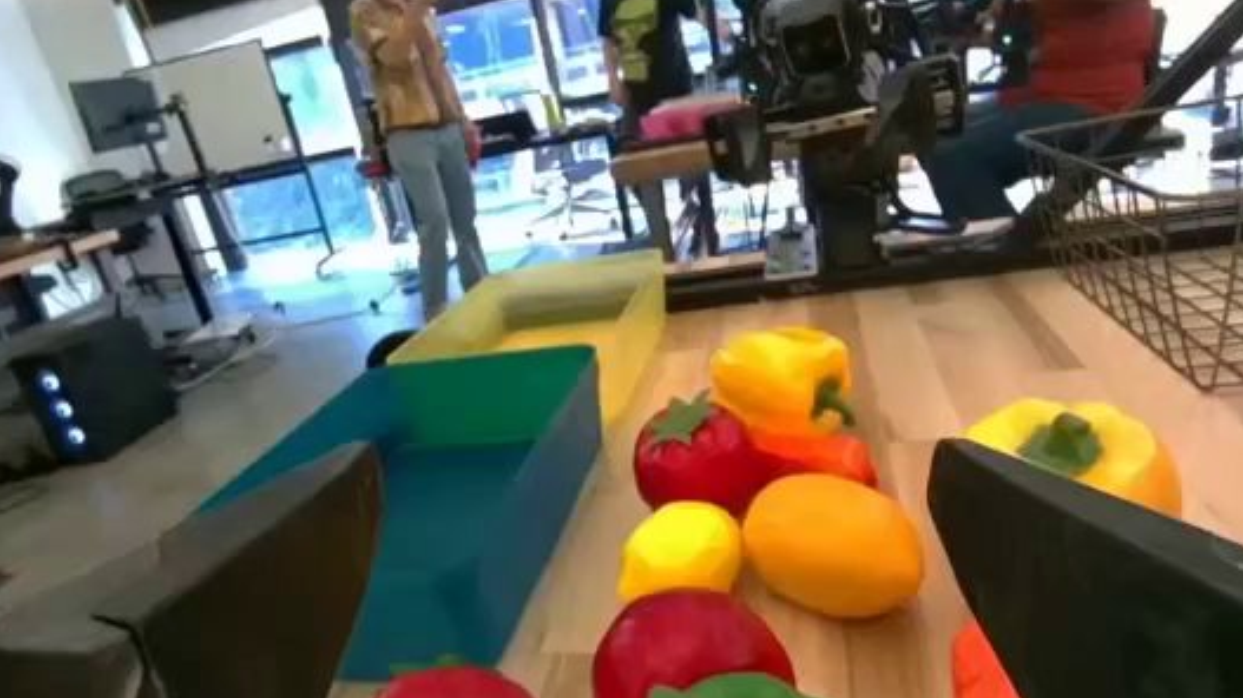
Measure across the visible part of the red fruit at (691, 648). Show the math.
Actual size ≈ 6.3 cm
Edge pixels: (594, 678), (765, 626)
Apparent size = √((765 − 594)² + (678 − 626)²) = 179 px
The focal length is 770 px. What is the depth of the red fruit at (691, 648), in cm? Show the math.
Depth = focal length × actual size ÷ apparent size = 770 × 6.3 ÷ 179 = 27.1 cm
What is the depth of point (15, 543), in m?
2.555
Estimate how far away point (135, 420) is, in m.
3.232
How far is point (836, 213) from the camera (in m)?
0.706
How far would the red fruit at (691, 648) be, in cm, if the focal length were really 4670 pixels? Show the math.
Depth = focal length × actual size ÷ apparent size = 4670 × 6.3 ÷ 179 = 164.4 cm
